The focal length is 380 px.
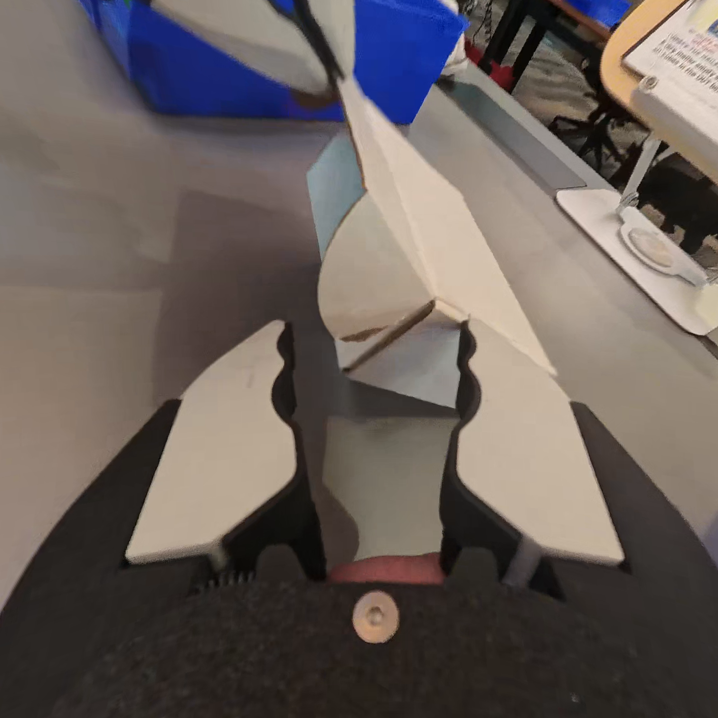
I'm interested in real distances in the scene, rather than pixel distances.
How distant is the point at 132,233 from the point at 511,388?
0.226 metres

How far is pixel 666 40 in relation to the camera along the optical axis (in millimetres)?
324

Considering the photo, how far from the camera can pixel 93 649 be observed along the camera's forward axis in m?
0.052

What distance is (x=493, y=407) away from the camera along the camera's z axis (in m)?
0.087

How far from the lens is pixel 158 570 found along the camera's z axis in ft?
0.198

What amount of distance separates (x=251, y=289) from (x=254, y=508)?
18.1cm

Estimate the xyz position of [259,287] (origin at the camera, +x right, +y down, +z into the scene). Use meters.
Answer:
(-0.059, -0.043, 0.232)

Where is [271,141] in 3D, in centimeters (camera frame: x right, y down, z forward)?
(-7.2, -18.2, 32.3)

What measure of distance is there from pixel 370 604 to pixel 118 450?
0.488 ft

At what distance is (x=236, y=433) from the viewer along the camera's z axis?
0.083 m

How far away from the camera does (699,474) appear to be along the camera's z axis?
0.261 meters

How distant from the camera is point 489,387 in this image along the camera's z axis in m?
0.092

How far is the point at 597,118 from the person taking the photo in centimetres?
244.6

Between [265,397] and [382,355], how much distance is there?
57 millimetres

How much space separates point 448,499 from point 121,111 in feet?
1.134

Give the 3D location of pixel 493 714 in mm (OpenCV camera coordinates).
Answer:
(15, 39, 41)

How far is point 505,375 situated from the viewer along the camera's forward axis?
0.317 ft

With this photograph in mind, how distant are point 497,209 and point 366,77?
6.93 inches
